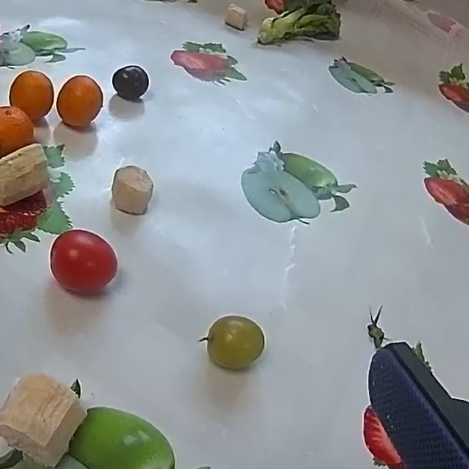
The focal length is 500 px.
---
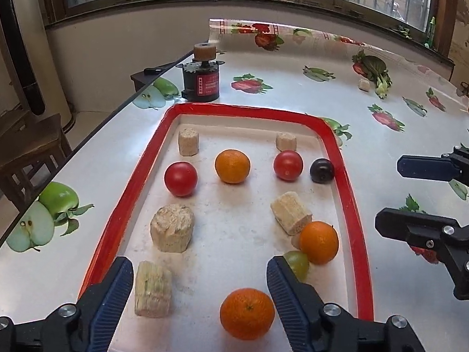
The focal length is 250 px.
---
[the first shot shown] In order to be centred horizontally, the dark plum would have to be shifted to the right.
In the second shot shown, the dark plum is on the right.
